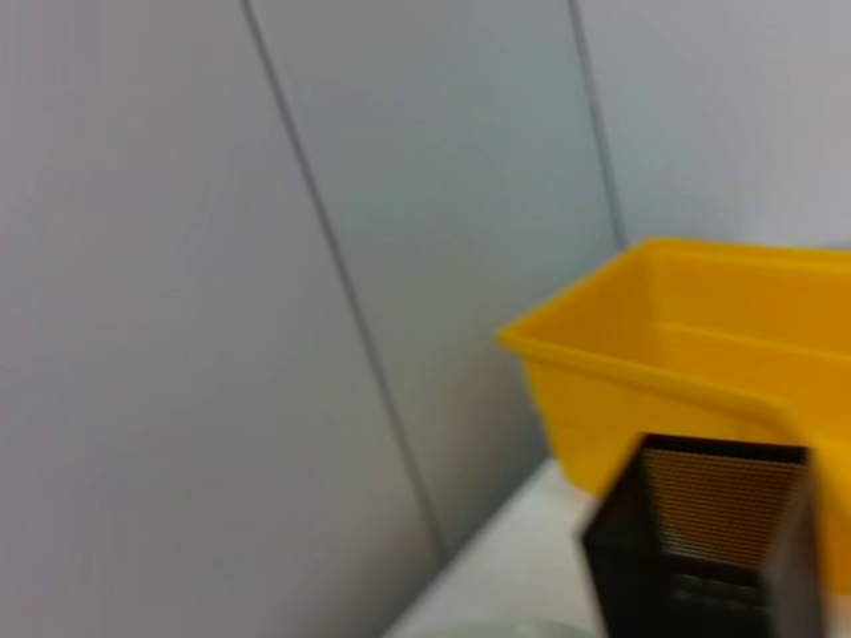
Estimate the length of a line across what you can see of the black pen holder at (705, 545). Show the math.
Physical size ≈ 8.8 cm
Edges: (583, 536), (814, 536)
Size in the image = 814 − 583 = 231 px
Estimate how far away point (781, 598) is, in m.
0.285
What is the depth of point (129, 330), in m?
0.358
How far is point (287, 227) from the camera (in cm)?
42.6
